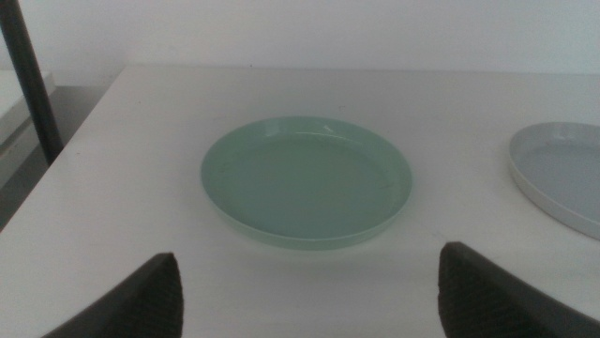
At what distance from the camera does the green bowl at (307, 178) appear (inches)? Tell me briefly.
Roughly 15.0 inches from the viewpoint.
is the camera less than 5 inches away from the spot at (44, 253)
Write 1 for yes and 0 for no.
0
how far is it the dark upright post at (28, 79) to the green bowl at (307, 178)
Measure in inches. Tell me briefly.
Around 10.0 inches, point to point.
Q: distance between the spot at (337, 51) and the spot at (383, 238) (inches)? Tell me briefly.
Looks like 13.8 inches.
